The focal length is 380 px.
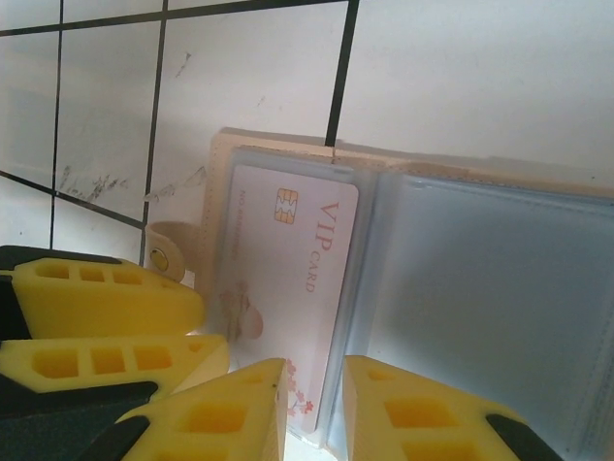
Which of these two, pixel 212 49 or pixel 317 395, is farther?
pixel 212 49

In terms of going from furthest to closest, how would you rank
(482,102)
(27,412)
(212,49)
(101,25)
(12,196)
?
(12,196) > (101,25) > (212,49) > (482,102) > (27,412)

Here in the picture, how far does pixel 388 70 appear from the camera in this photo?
0.12 metres

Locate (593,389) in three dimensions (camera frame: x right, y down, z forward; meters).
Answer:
(0.066, 0.037, 0.087)

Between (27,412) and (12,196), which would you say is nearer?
(27,412)

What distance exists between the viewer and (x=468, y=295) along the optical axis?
0.10 meters

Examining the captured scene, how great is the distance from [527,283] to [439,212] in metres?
0.03

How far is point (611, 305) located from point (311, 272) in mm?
80

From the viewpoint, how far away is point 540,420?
0.09 metres

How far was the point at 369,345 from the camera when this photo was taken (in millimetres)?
117

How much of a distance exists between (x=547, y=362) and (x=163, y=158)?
0.551 ft

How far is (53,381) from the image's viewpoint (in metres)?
0.09

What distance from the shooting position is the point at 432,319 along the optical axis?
0.349 feet

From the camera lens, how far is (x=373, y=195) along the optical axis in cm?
11.5

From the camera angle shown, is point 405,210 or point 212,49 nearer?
point 405,210

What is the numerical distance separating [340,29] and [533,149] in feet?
0.23

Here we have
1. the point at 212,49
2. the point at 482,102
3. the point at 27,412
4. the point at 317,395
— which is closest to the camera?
the point at 27,412

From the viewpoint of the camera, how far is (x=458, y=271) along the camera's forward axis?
0.10 m

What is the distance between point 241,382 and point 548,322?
73 mm

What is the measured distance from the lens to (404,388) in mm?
72

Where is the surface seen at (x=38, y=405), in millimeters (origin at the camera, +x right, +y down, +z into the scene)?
(-57, 37, 80)

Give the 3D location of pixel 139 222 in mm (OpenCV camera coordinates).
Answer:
(-85, -4, 195)

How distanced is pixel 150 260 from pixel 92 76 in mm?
125
